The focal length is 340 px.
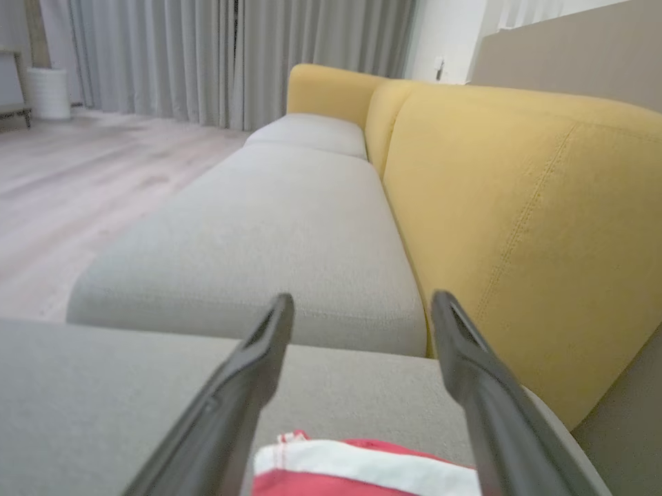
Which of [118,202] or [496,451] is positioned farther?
[118,202]

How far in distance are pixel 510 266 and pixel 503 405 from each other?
41.0 cm

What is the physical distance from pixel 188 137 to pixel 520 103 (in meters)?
2.794

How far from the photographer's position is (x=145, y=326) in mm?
493

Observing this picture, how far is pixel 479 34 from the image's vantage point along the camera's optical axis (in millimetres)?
1413

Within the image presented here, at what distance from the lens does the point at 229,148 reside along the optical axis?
106.47 inches

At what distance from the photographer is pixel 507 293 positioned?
435 mm

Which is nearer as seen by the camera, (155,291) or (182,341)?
(182,341)

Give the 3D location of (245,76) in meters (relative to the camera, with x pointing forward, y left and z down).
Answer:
(3.237, 0.758, -1.536)

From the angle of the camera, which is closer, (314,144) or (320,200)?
(320,200)

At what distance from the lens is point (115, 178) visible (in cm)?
182.5

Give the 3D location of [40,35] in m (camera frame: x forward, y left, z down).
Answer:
(2.618, 2.099, -1.538)

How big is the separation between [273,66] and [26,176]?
217.1 cm

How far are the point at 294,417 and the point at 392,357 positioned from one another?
16.2 centimetres

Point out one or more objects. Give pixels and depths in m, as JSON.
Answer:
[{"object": "yellow backrest", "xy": [536, 207], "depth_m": 0.392}]

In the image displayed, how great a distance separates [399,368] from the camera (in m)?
0.381

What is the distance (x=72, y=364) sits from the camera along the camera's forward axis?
32.0 centimetres

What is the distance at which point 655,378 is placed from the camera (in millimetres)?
453
